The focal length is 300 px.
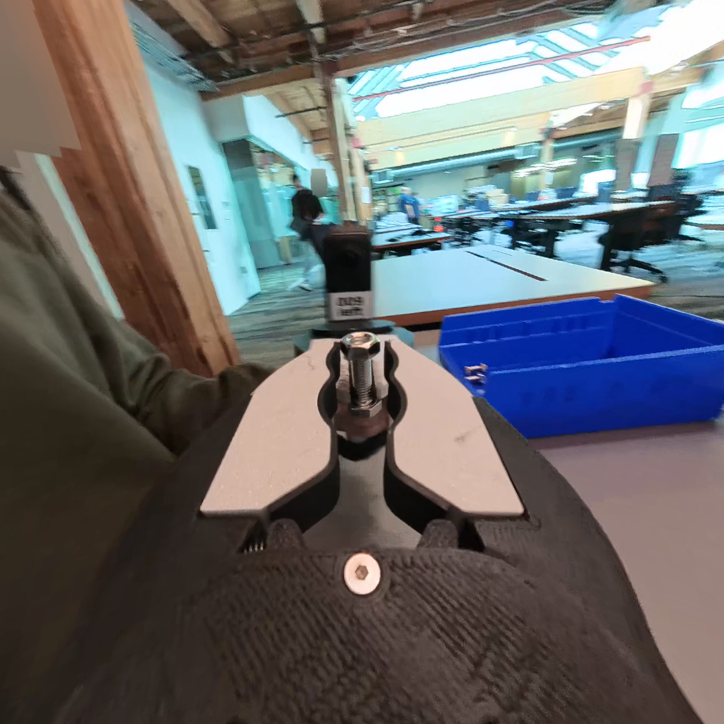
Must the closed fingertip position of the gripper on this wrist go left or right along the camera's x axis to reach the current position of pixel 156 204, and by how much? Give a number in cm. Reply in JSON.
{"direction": "left", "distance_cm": 44.7}

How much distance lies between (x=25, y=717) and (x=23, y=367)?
0.624 ft

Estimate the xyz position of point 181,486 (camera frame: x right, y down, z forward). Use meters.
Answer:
(-0.040, 0.028, 0.068)

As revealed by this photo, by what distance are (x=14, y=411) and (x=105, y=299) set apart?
116.04 inches

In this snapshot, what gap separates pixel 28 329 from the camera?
21.5cm

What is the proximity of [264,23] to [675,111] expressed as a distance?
6318 millimetres

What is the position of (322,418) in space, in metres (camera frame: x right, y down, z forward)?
(-0.011, 0.016, 0.086)

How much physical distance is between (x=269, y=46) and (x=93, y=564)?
232.61 inches

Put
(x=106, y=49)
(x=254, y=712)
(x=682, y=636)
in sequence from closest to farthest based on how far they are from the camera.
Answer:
(x=254, y=712) → (x=682, y=636) → (x=106, y=49)

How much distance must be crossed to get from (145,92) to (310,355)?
91.9 cm

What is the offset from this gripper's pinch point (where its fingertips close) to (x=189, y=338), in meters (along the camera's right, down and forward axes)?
(-0.426, -0.049, 0.605)

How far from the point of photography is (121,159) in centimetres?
59.7

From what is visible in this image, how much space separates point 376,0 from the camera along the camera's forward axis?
3664 mm

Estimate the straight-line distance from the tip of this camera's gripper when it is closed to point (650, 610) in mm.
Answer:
270

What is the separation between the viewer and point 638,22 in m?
3.50

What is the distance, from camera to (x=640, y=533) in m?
0.25

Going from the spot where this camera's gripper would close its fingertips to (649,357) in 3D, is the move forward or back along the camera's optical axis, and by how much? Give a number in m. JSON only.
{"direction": "forward", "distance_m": 0.160}

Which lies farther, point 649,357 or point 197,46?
point 197,46

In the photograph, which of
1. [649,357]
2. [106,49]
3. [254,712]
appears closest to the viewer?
[254,712]

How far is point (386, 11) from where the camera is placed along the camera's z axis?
3439 mm

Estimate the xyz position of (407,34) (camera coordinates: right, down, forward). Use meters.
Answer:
(0.580, -4.143, 3.843)

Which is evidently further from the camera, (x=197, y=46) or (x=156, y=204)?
(x=197, y=46)

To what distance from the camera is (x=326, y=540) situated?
0.28m

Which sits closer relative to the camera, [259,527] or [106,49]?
[259,527]

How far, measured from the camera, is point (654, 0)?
3.23 meters

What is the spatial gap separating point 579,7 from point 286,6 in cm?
349.8

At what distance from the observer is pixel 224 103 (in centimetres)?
442.7
